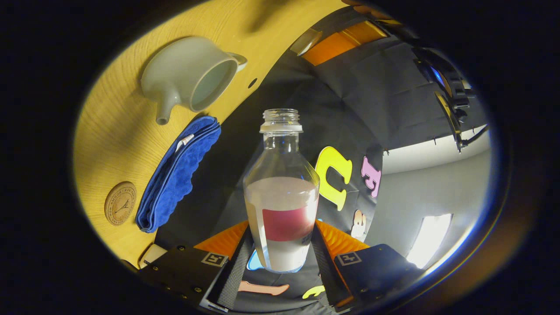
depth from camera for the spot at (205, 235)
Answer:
About 14.8 in.
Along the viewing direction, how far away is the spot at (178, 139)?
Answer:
About 8.6 in.
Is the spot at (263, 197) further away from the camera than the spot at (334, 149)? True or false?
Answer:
False.
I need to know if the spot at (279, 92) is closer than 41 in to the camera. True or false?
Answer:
True.
